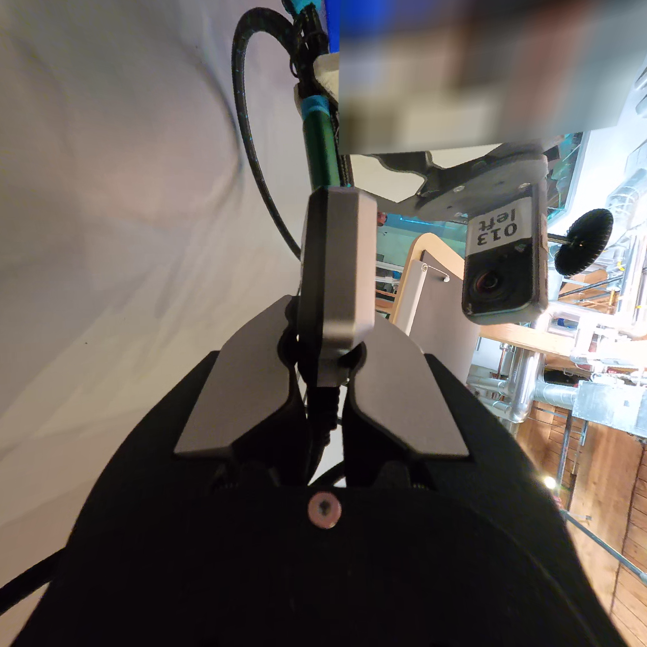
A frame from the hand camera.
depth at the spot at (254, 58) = 7.2 in
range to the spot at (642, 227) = 93.8 in
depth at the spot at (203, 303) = 7.8 in
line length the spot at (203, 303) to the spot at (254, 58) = 6.7 in
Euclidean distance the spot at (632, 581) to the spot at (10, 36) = 161.1 in
